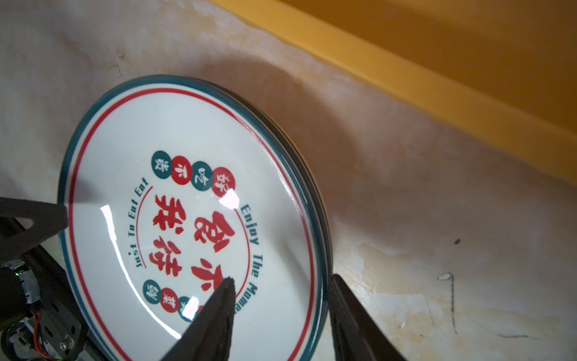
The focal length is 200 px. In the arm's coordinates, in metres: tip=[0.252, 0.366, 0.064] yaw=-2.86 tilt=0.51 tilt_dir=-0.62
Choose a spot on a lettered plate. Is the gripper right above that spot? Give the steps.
Lettered plate: pixel (189, 194)
Spot straight below the gripper: (290, 266)
Offset right in the picture ~ -0.072 m
Offset up in the picture ~ 0.033 m
Picture right, in the arm's axes = (cos(yaw), sin(yaw)) = (cos(-2.86), sin(-2.86)) = (-0.961, -0.278)
Picture up, in the arm's axes = (-sin(yaw), cos(yaw)) = (0.278, -0.961)
Move = offset right * picture right + offset up * picture up = -0.072 * (-0.961, -0.278) + 0.033 * (0.278, -0.961) = (0.078, -0.012) m
Target = tip + move = (0.252, 0.366) + (0.078, -0.012) = (0.330, 0.354) m
Distance to move = sqrt(0.078**2 + (-0.012)**2) = 0.079 m
Lined up (within 0.02 m)? 0.079 >= 0.02, so no
